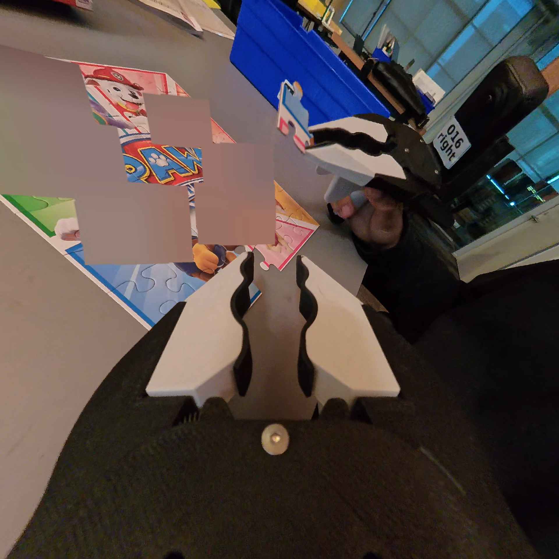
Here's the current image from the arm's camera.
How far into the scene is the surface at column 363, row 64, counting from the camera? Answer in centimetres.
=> 128.8
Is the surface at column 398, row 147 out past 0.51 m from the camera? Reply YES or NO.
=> NO.
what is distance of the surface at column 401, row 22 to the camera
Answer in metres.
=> 4.669
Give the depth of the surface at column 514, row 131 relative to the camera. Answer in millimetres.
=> 4029
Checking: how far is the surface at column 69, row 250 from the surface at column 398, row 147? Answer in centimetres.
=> 27.6
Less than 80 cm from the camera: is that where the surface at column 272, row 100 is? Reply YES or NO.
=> YES.
